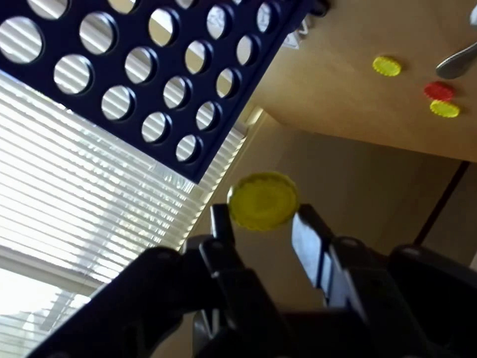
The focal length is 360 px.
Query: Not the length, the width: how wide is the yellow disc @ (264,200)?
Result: Edge to edge, the yellow disc @ (264,200) spans 1.2 in.
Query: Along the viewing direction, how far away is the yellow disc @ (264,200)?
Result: The estimated depth of the yellow disc @ (264,200) from the camera is 6.1 in.
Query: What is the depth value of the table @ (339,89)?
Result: From where the picture was taken, the table @ (339,89) is about 23.4 in away.
